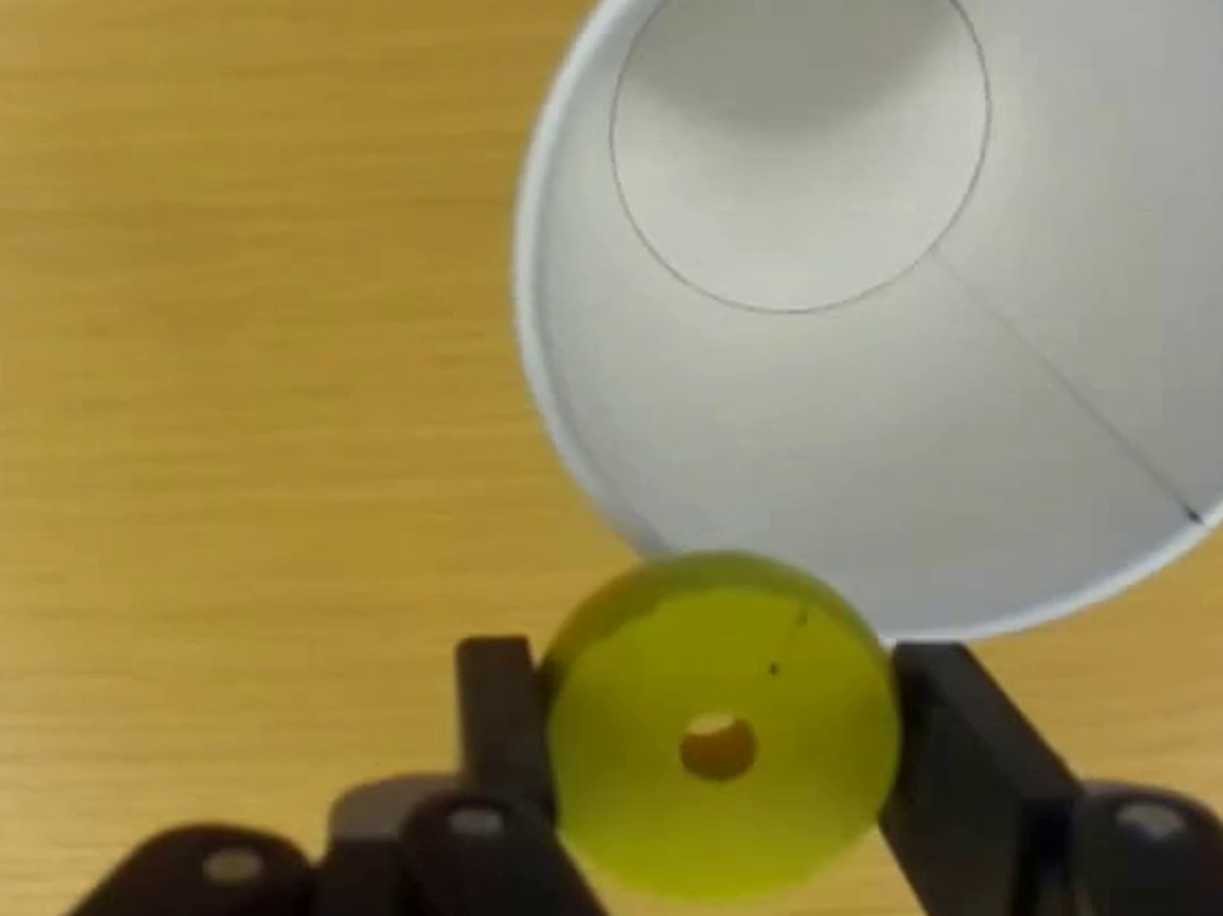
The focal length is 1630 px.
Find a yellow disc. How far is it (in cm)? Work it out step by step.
Pixel: (717, 665)
Opposite edges: (723, 554), (723, 899)
Size in pixels = 899 - 554 = 345 px
Real size ~ 3.5 cm
Distance from the camera = focal length * real size / size in pixels = 1630 * 3.5 / 345 = 16.5 cm
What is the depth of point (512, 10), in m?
0.268
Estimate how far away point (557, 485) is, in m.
0.297
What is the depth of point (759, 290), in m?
0.280
